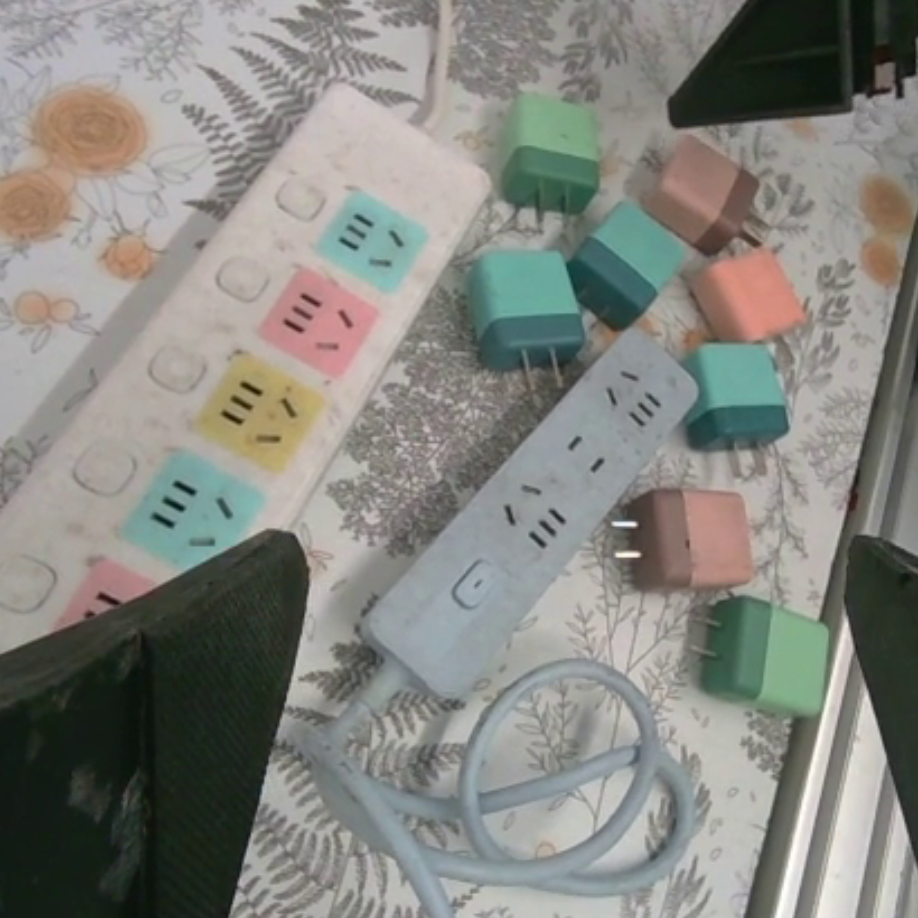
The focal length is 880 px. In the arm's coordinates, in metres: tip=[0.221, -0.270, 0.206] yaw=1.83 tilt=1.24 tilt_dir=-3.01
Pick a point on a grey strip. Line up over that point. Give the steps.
Grey strip: pixel (540, 507)
Spot straight below the gripper: (395, 655)
Gap right in the picture ≈ 0.052 m
Gap up in the picture ≈ 0.059 m
Picture right, in the arm's axes = (cos(yaw), sin(yaw)) = (cos(1.83), sin(1.83)) = (-0.256, 0.967)
Picture up, in the arm's axes = (-sin(yaw), cos(yaw)) = (-0.967, -0.256)
Move = gap right · picture right + gap up · picture up = 0.052 · (-0.256, 0.967) + 0.059 · (-0.967, -0.256) = (-0.070, 0.035) m
New position = tip + move = (0.221, -0.270) + (-0.070, 0.035) = (0.151, -0.235) m
Length of the move = √((-0.070)² + 0.035²) = 0.078 m
Lined up to begin with (within 0.02 m)? 0.078 ≥ 0.02, so no
